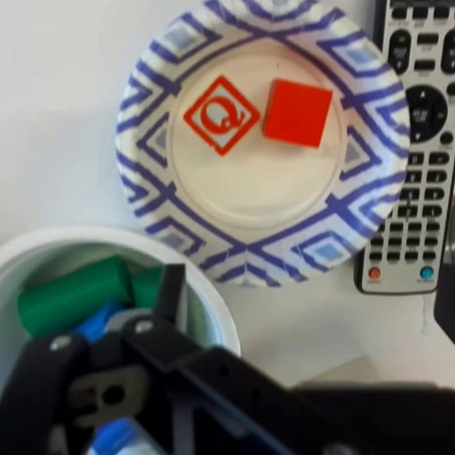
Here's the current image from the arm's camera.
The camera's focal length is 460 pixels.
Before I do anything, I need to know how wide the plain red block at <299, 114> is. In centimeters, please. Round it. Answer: 3 cm
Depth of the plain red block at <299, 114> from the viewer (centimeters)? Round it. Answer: 25 cm
